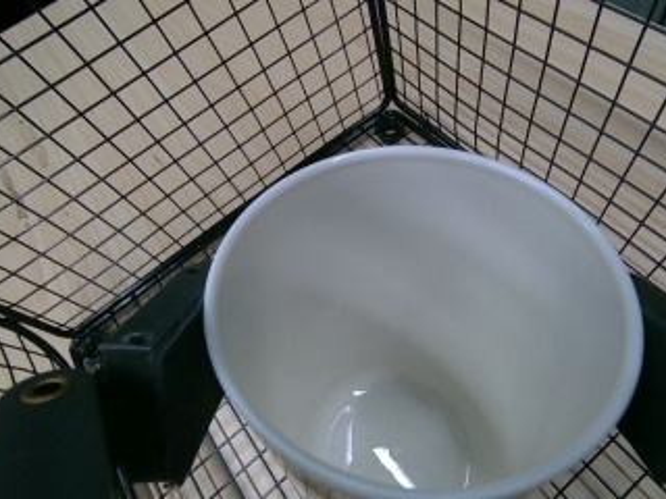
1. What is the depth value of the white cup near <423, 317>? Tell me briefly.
Maybe 10.9cm.
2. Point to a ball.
I don't see any ball in this image.
